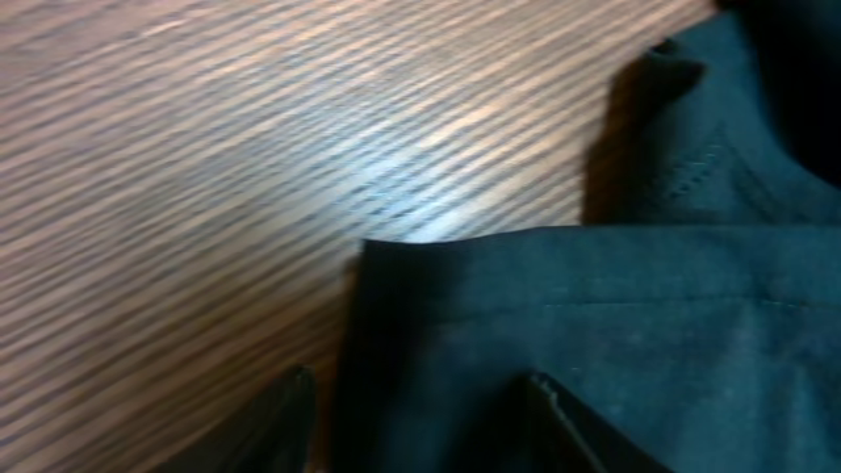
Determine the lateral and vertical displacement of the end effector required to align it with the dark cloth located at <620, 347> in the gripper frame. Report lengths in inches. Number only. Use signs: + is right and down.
1.8, -0.4
